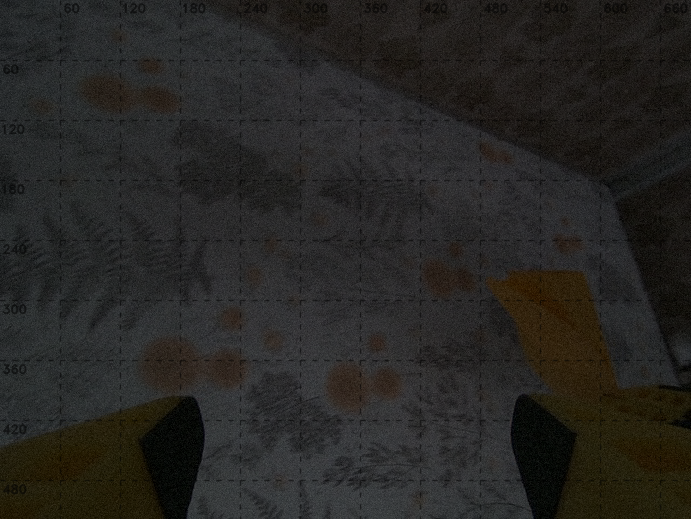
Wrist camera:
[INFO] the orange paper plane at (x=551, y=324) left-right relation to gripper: Right
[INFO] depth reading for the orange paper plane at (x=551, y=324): 31.8 centimetres
